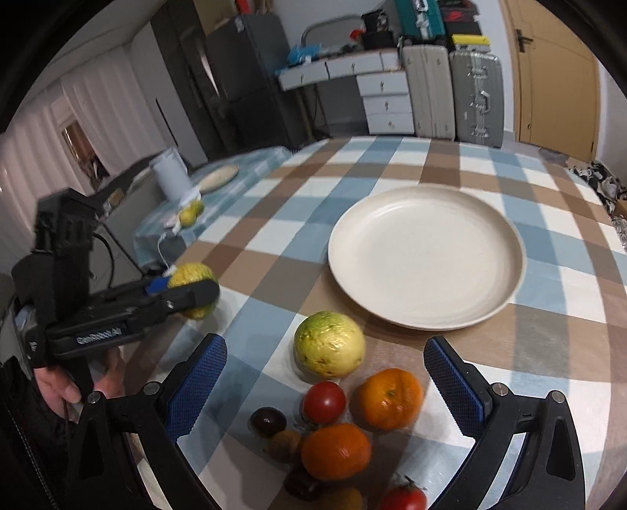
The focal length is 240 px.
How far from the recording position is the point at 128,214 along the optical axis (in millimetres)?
879

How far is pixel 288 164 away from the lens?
1.671 ft

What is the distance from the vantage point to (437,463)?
0.109 metres

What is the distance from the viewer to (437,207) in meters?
0.266

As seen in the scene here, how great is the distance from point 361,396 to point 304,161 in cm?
49.3

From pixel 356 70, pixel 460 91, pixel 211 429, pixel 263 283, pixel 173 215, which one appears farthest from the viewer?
pixel 356 70

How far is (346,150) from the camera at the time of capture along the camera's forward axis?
0.489 m

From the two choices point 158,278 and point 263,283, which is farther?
point 263,283

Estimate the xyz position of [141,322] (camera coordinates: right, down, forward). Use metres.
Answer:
(-0.117, 0.032, 0.118)

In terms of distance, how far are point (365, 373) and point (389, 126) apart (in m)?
1.794

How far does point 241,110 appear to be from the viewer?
70.28 inches

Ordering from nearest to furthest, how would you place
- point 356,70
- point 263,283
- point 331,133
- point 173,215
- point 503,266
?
point 503,266
point 263,283
point 173,215
point 356,70
point 331,133

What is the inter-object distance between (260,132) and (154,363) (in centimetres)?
223.7

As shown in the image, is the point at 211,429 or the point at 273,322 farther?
the point at 273,322

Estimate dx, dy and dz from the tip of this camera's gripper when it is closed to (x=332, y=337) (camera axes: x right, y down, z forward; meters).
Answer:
(0.004, 0.005, 0.020)

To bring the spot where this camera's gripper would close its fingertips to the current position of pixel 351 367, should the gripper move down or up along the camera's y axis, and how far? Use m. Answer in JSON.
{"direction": "down", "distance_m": 0.027}

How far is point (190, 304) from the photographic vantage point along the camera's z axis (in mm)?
158

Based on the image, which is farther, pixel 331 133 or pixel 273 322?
pixel 331 133

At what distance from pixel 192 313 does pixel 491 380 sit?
0.788 ft

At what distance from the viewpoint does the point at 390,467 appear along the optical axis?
0.385ft

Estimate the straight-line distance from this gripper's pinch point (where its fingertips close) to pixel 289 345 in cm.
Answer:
8.7

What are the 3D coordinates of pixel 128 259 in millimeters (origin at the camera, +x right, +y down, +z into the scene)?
(-1035, -66, 958)

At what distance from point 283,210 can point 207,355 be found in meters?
0.304

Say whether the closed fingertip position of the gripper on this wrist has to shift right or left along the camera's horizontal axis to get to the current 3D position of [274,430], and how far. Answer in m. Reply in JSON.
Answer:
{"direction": "left", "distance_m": 0.037}

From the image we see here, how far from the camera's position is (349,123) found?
1.980 metres

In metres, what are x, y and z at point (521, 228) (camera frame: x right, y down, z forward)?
(0.242, -0.053, 0.219)

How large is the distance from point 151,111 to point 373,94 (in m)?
2.954
